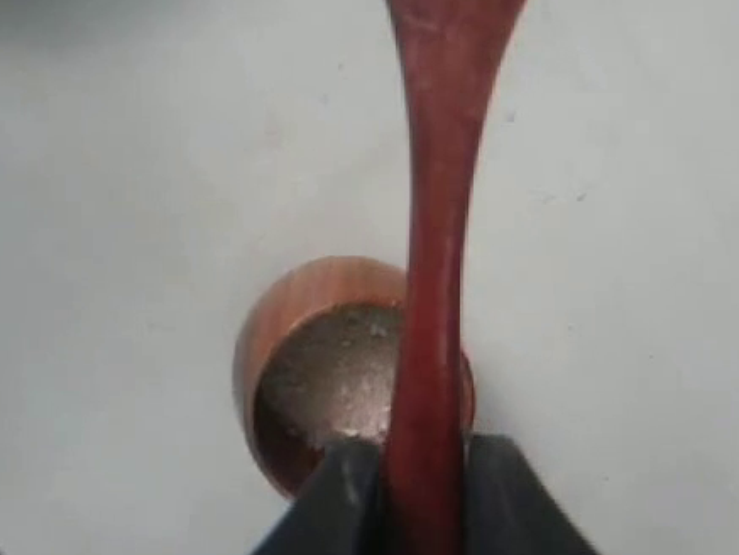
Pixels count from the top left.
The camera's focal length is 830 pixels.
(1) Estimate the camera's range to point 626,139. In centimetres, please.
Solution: 31.3
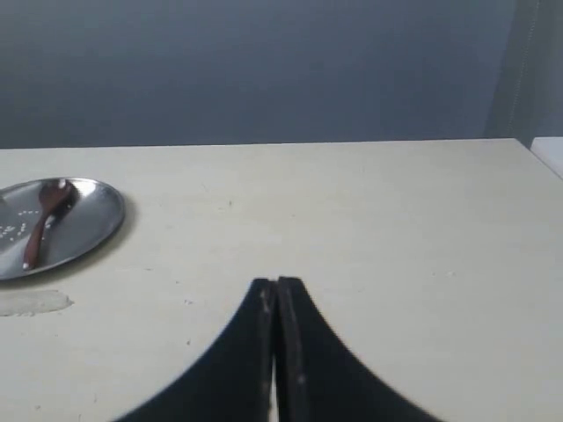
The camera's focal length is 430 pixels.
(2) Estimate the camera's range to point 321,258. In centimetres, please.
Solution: 45.9
